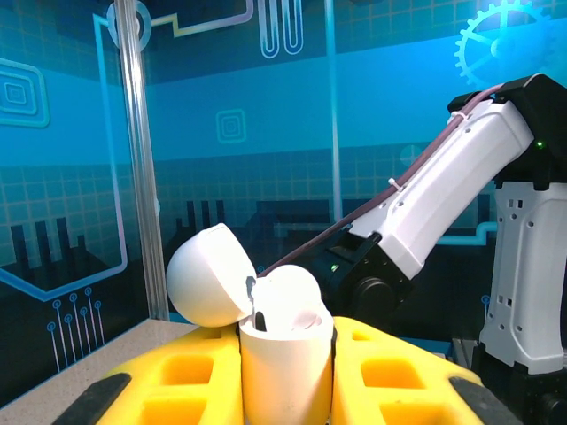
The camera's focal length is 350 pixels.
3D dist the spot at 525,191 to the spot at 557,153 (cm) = 4.9
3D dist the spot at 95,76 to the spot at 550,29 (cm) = 90.6
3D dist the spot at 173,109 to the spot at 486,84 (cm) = 68.5
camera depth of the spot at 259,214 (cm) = 81.6
